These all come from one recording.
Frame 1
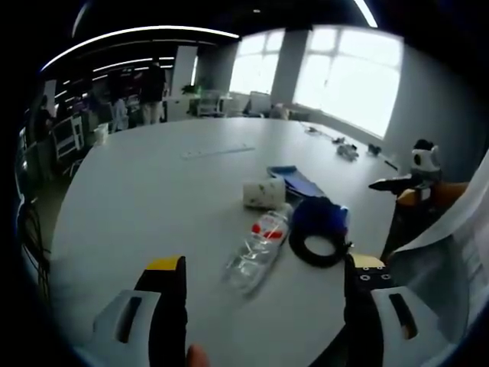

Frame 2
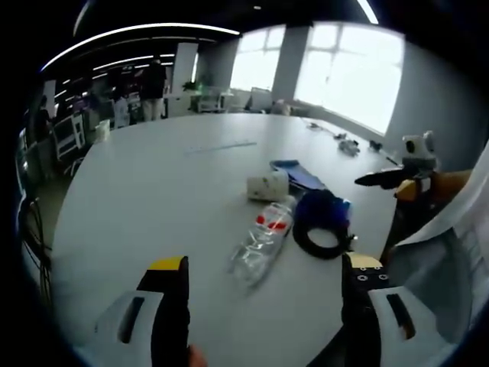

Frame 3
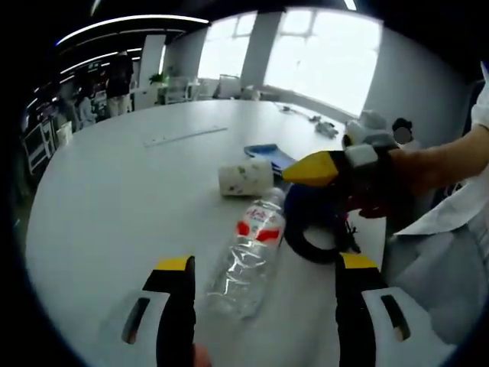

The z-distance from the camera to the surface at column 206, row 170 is 0.317 m.
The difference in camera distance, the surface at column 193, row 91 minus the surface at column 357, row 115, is 0.767 m.
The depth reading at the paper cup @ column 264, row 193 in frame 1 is 0.316 m.
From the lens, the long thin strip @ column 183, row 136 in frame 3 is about 0.436 m away.
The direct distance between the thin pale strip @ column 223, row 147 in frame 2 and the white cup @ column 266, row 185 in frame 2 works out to 0.320 m.
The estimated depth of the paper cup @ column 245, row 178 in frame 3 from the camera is 0.241 m.
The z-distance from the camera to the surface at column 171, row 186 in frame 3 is 0.258 m.
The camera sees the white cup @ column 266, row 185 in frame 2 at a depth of 0.317 m.
